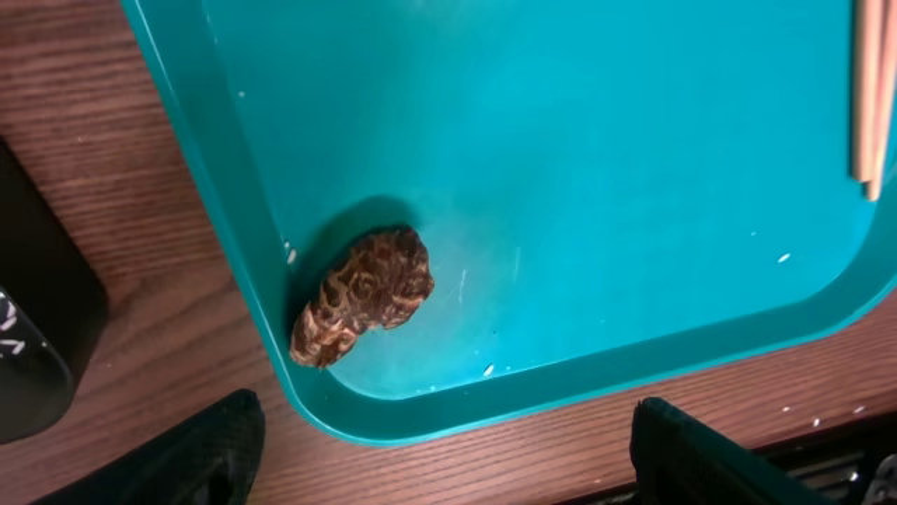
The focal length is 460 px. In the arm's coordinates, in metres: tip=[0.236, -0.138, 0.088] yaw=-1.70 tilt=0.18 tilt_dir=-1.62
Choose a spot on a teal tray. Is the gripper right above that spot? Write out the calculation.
Teal tray: at (599, 140)
Where the gripper would land: (410, 265)
Gap right in the image ≈ 0.079 m
Gap up in the image ≈ 0.035 m
Image right, in the arm's axes = (cos(yaw), sin(yaw)) = (cos(-1.70), sin(-1.70)) = (-0.129, -0.992)
Image up, in the arm's axes = (-sin(yaw), cos(yaw)) = (0.992, -0.129)
Move = gap right × image right + gap up × image up = 0.079 × (-0.129, -0.992) + 0.035 × (0.992, -0.129) = (0.025, -0.083) m
Goal = tip + move = (0.236, -0.138) + (0.025, -0.083) = (0.261, -0.221) m
Length of the move = √(0.025² + (-0.083)²) = 0.087 m
Lined up (within 0.02 m)? 0.087 ≥ 0.02, so no
